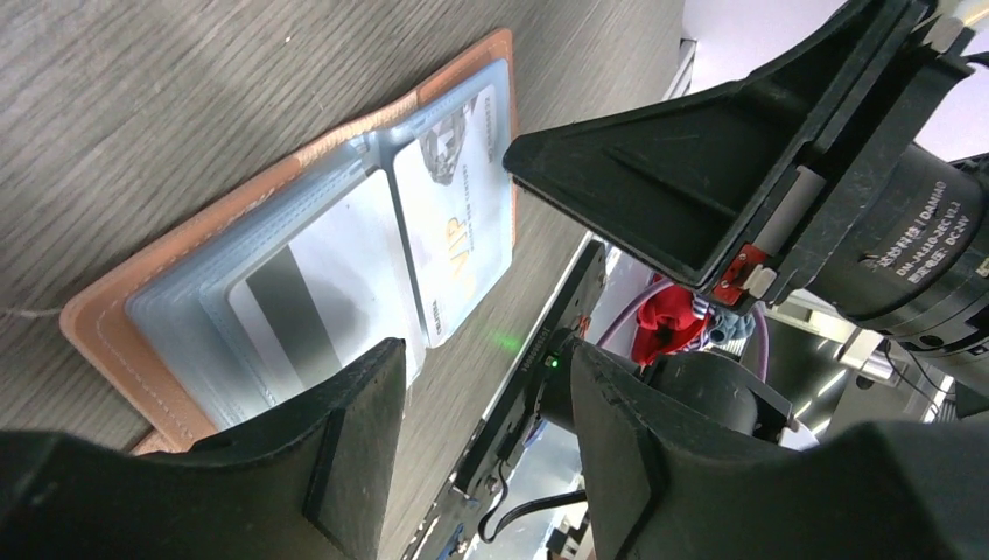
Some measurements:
the card holder at <100, 331> offset left or right:
Left by 71 mm
fingertips → the white credit card at <451, 177>:
55 mm
the card holder at <100, 331> camera range:
93 mm
